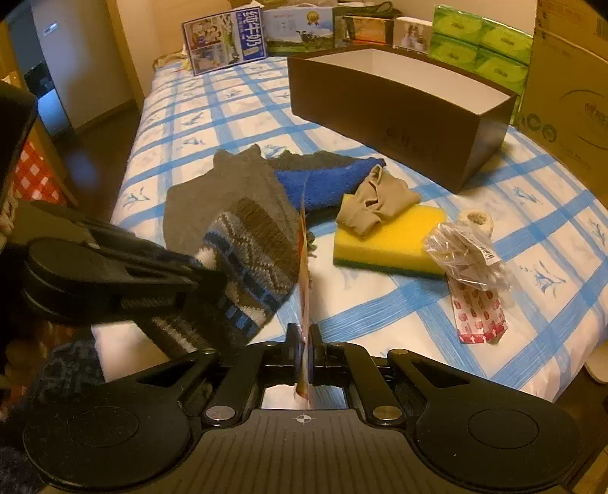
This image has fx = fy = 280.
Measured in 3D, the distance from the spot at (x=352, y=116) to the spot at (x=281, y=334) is 330 mm.
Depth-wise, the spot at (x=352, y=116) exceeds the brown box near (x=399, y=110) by 68 mm.
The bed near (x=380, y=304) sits 245 mm from the camera.
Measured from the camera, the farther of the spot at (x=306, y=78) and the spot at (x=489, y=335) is the spot at (x=306, y=78).
